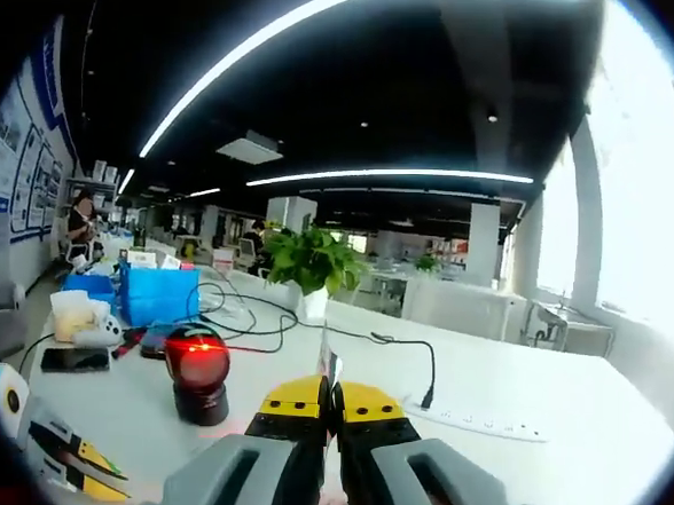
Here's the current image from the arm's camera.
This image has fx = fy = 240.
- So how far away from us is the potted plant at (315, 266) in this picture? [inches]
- 29.7 inches
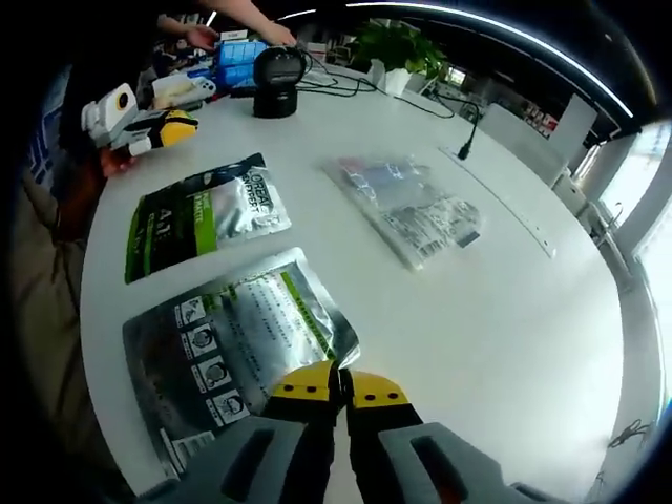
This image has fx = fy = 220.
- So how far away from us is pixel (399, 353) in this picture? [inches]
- 5.2 inches
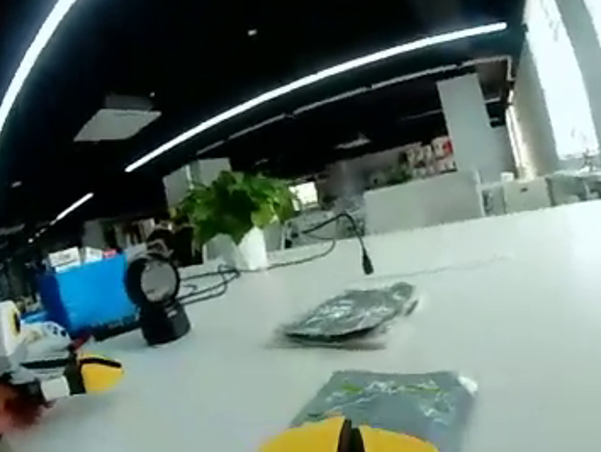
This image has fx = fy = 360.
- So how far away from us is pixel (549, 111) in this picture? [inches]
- 122.8 inches
